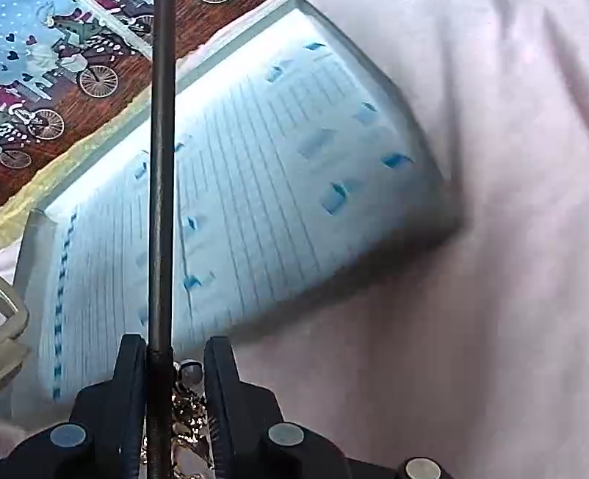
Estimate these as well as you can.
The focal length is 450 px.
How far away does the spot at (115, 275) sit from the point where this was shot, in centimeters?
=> About 32.9 cm
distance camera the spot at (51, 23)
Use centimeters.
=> About 81.1 cm
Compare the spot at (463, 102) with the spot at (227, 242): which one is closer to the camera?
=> The spot at (463, 102)
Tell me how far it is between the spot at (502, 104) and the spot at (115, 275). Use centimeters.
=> About 29.4 cm
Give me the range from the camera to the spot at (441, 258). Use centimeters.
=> About 20.3 cm
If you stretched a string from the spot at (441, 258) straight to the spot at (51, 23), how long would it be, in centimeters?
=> About 97.8 cm
